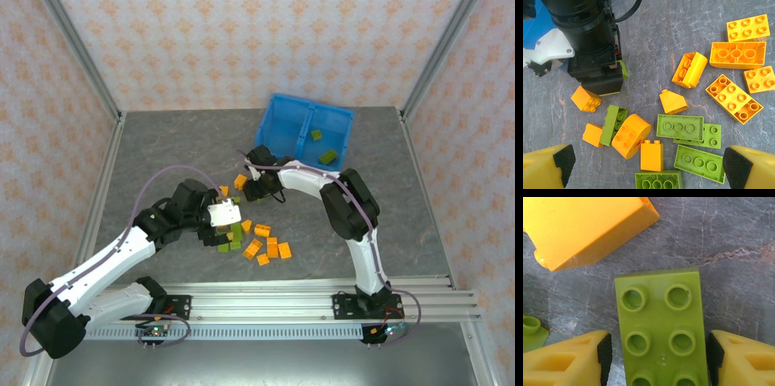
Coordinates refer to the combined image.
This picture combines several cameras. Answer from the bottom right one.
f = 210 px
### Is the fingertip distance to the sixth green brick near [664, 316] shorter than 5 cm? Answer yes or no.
yes

